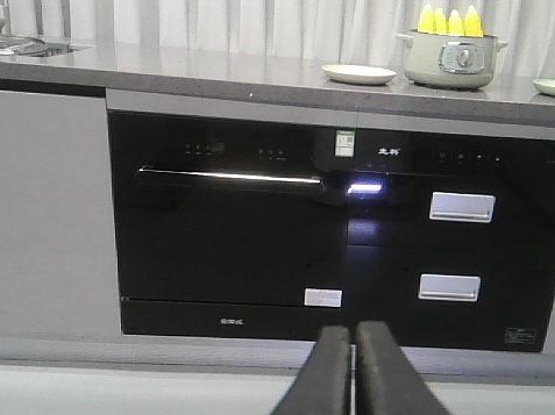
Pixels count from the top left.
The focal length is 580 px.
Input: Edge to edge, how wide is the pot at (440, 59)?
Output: I'd say 0.13 m.
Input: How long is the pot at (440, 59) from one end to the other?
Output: That's around 0.23 m.
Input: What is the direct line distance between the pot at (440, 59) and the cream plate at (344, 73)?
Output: The distance is about 0.24 m.
